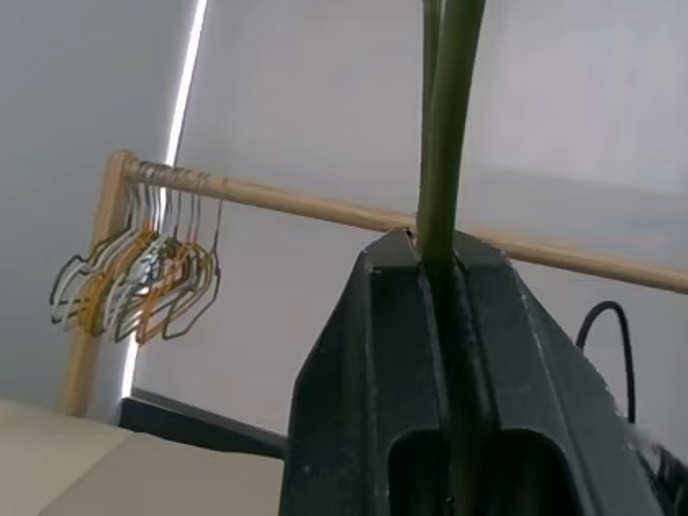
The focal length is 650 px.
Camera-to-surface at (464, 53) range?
6.6 cm
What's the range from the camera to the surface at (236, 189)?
82.3 cm
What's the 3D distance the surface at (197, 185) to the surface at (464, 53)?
79.1 cm
